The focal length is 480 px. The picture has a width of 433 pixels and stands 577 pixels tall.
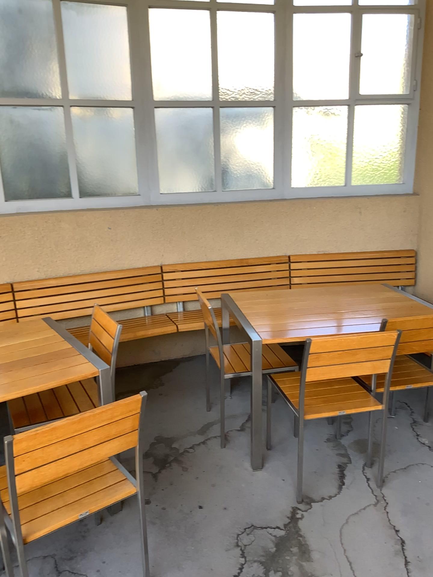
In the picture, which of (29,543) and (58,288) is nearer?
(29,543)

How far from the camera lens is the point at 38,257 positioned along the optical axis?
346 cm

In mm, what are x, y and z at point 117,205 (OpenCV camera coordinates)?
(-756, -593, 3697)

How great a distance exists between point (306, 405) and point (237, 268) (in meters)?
1.78

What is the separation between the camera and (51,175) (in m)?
3.55

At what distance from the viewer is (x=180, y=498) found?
2344 mm

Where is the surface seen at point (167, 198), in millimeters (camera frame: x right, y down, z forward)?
(-391, -673, 3861)

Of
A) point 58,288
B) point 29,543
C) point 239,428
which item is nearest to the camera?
point 29,543

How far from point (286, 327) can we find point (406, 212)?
2183 millimetres

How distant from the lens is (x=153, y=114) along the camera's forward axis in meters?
3.73

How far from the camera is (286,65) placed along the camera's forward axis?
383cm

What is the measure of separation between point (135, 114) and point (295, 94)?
1.30 metres

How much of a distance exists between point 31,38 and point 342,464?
132 inches

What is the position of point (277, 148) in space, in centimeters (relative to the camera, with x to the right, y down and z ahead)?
(51, -111, 399)

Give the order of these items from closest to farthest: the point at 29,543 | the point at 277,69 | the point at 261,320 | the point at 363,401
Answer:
the point at 29,543, the point at 363,401, the point at 261,320, the point at 277,69

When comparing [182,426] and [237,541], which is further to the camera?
[182,426]

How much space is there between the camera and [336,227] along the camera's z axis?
408 centimetres

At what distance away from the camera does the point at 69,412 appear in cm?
238

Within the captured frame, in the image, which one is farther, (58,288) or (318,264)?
(318,264)

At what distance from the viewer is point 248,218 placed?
3.97 metres

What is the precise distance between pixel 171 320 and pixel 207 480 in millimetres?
1353

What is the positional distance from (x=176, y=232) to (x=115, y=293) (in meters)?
0.68

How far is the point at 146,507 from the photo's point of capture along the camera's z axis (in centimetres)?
228
